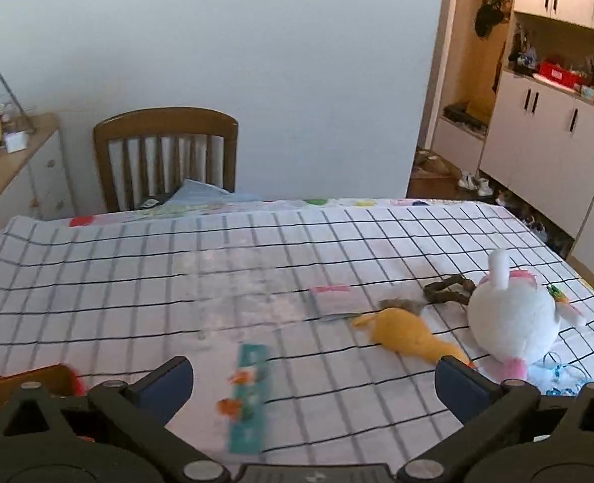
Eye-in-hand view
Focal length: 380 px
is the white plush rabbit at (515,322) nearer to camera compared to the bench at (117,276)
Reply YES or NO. YES
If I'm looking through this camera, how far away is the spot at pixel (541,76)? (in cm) About 189.1 centimeters
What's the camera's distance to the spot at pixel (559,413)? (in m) About 0.071 meters
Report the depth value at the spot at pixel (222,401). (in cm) About 28.0 centimeters
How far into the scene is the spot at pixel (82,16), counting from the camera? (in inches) About 33.0 inches
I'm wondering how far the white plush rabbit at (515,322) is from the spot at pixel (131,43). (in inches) About 45.8 inches
